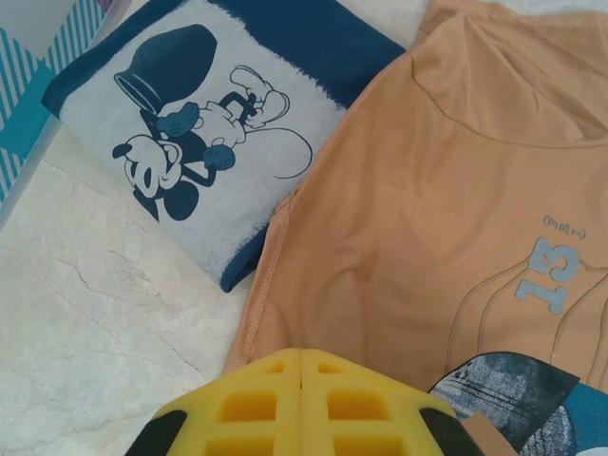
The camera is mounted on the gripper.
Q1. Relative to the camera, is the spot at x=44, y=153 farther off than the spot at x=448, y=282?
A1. Yep.

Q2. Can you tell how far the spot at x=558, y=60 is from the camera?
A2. Around 26.8 cm.

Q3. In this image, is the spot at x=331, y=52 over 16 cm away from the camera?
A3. Yep.

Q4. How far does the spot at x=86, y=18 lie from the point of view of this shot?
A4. Around 36.2 cm.

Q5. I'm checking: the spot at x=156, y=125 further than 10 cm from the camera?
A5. Yep.

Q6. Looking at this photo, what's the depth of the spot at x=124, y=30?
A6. Around 28.0 cm.

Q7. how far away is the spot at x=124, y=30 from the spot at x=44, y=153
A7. Around 11.9 cm.

